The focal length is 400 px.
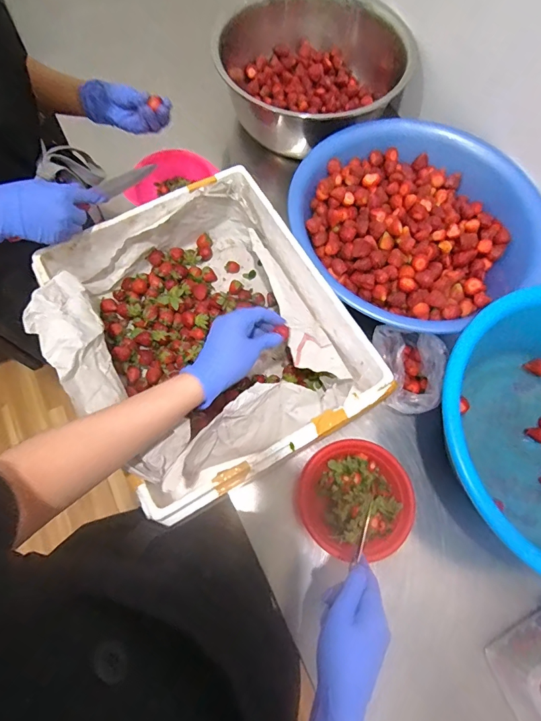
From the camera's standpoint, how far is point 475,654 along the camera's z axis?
540 mm

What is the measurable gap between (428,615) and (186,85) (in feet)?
4.629

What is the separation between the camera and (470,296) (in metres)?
0.622

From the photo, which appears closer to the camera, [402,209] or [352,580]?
[352,580]

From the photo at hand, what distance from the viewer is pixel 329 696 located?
1.155 ft

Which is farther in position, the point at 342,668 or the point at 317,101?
the point at 317,101

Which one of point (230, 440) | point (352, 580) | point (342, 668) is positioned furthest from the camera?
point (230, 440)

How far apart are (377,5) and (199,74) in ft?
2.263

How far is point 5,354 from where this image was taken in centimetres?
128.6

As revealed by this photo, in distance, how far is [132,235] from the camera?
2.032ft

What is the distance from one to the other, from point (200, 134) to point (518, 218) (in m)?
1.026

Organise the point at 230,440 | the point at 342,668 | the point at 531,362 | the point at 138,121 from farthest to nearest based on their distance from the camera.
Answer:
the point at 531,362
the point at 138,121
the point at 230,440
the point at 342,668

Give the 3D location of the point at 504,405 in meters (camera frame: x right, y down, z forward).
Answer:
(0.383, 0.074, 0.659)

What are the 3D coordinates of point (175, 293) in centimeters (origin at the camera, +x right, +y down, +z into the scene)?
(-15.4, -10.8, 65.2)

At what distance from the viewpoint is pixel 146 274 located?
67.7cm

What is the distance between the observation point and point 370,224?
63.7cm

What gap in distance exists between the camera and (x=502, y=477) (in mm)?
616

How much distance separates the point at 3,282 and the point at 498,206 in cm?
117.7

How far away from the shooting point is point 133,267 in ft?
2.194

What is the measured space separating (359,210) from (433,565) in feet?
1.851

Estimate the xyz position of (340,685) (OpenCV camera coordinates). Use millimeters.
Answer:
(62, 288, 357)

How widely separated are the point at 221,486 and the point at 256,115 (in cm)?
68.1

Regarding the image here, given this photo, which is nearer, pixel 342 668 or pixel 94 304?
pixel 342 668
